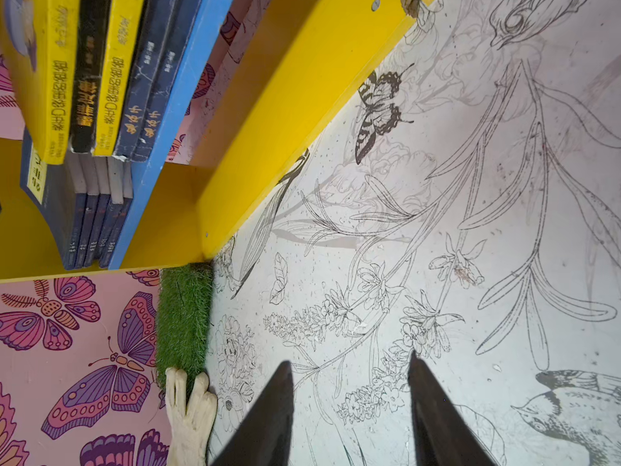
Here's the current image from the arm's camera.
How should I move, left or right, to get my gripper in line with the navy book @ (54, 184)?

Left.

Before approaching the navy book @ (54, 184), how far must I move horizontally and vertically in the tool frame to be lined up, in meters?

It's 0.336 m to the left and 0.026 m down in the gripper's frame.

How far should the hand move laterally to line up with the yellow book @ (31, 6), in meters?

Something like 0.182 m to the left.

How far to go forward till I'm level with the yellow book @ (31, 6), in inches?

5.4 in more.

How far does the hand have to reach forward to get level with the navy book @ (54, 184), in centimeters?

The navy book @ (54, 184) is 24.5 cm ahead.

